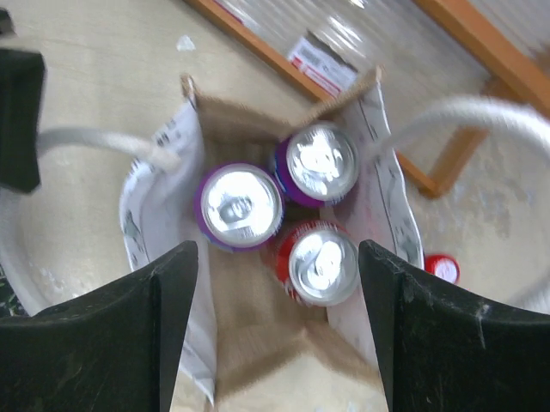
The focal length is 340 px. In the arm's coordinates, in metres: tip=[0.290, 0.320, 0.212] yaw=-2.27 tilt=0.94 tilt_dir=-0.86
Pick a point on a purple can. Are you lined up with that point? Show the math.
Purple can: pixel (237, 205)
Going straight down, the gripper lands at: (253, 237)
Gap right in the picture ≈ -0.010 m
Gap up in the picture ≈ 0.021 m
Picture right, in the arm's axes = (cos(yaw), sin(yaw)) = (cos(-2.27), sin(-2.27)) = (-0.644, -0.765)
Picture up, in the arm's axes = (-sin(yaw), cos(yaw)) = (0.765, -0.644)
Move = gap right × picture right + gap up × picture up = -0.010 × (-0.644, -0.765) + 0.021 × (0.765, -0.644) = (0.023, -0.006) m
New position = tip + move = (0.290, 0.320) + (0.023, -0.006) = (0.313, 0.314) m
Length of the move = √(0.023² + (-0.006)²) = 0.024 m
Lined up (within 0.02 m)? 0.024 ≥ 0.02, so no
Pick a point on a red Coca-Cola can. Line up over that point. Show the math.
Red Coca-Cola can: pixel (312, 255)
Going straight down, the gripper lands at: (253, 237)
Gap right in the picture ≈ 0.042 m
Gap up in the picture ≈ -0.013 m
Picture right, in the arm's axes = (cos(yaw), sin(yaw)) = (cos(-2.27), sin(-2.27)) = (-0.644, -0.765)
Picture up, in the arm's axes = (-sin(yaw), cos(yaw)) = (0.765, -0.644)
Move = gap right × picture right + gap up × picture up = 0.042 × (-0.644, -0.765) + (-0.013) × (0.765, -0.644) = (-0.037, -0.024) m
New position = tip + move = (0.290, 0.320) + (-0.037, -0.024) = (0.253, 0.296) m
Length of the move = √((-0.037)² + (-0.024)²) = 0.044 m
Lined up to begin with (within 0.02 m)? 0.044 ≥ 0.02, so no
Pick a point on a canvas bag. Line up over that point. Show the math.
Canvas bag: pixel (262, 330)
Going straight down, the gripper lands at: (253, 237)
Gap right in the picture ≈ 0.014 m
Gap up in the picture ≈ -0.079 m
Picture right, in the arm's axes = (cos(yaw), sin(yaw)) = (cos(-2.27), sin(-2.27)) = (-0.644, -0.765)
Picture up, in the arm's axes = (-sin(yaw), cos(yaw)) = (0.765, -0.644)
Move = gap right × picture right + gap up × picture up = 0.014 × (-0.644, -0.765) + (-0.079) × (0.765, -0.644) = (-0.069, 0.040) m
New position = tip + move = (0.290, 0.320) + (-0.069, 0.040) = (0.221, 0.360) m
Length of the move = √((-0.069)² + 0.040²) = 0.080 m
Lined up to begin with (within 0.02 m)? 0.080 ≥ 0.02, so no
